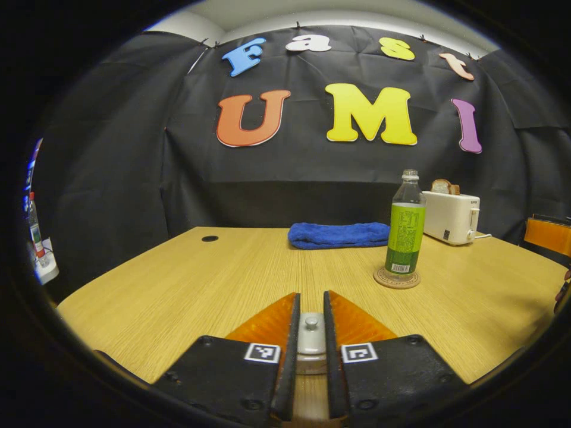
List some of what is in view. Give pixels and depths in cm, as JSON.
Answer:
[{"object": "folded blue towel", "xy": [338, 235], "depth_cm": 49.3}, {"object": "round coaster", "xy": [397, 279], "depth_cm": 25.8}, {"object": "bottle", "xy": [405, 232], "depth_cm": 24.2}]

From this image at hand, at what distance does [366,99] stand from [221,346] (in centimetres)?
78.7

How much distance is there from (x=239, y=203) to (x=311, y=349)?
64.0cm

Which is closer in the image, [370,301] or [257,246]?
[370,301]

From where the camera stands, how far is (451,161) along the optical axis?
1.630ft

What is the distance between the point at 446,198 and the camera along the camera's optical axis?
36.8 centimetres

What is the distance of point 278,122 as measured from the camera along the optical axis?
62.3 cm

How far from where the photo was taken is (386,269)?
10.87 inches

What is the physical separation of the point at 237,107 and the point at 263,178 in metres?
0.380

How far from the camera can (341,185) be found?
0.595 meters

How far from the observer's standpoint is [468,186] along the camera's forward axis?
487mm

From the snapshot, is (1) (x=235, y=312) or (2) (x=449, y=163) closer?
(1) (x=235, y=312)

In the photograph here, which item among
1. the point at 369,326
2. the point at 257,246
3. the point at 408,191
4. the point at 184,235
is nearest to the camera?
the point at 369,326

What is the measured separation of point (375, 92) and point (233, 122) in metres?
0.563

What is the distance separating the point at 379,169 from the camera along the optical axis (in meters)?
0.566

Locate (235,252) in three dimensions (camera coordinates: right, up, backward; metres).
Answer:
(-0.126, -0.106, -0.451)

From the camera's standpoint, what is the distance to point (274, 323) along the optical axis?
0.107 m

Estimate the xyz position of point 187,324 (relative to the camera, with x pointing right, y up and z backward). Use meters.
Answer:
(-0.132, -0.156, -0.180)
